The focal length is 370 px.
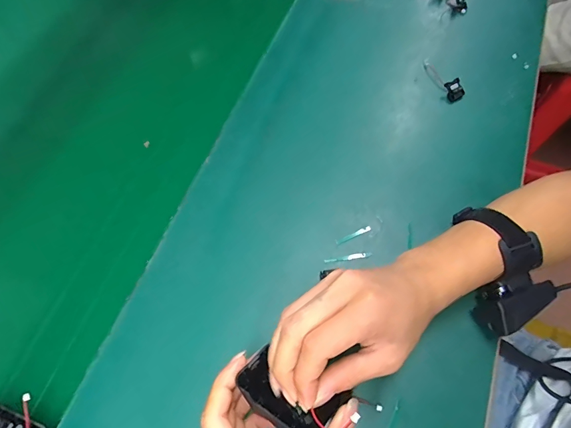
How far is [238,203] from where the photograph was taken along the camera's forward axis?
417mm

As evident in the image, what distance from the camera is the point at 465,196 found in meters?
0.41

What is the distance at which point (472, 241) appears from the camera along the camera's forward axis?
0.30 m

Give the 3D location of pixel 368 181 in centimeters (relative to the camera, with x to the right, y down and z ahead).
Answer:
(9.5, -3.7, 42.0)

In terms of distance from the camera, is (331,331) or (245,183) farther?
(245,183)

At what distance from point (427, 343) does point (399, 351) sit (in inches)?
4.33

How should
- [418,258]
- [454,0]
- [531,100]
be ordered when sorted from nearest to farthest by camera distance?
[418,258] → [531,100] → [454,0]

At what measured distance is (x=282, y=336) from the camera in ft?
0.80

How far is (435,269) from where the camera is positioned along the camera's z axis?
28.3cm

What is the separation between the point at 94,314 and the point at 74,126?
0.817 feet

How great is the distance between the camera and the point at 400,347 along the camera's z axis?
24.8 centimetres

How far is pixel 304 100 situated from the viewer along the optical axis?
1.545 feet

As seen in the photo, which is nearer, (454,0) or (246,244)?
(246,244)

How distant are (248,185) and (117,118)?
20.9 centimetres

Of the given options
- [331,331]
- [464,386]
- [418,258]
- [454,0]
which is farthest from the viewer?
[454,0]

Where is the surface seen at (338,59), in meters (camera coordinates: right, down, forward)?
(0.070, -0.204, 0.489)

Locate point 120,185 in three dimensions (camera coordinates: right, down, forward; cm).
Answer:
(-19.8, -3.4, 45.9)

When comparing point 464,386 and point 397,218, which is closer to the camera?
point 464,386

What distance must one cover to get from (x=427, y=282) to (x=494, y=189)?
0.20 m

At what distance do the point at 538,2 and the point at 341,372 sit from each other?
638 millimetres

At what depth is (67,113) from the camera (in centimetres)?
50.7

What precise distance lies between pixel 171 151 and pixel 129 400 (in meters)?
0.27

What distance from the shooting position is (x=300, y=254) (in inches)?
15.17
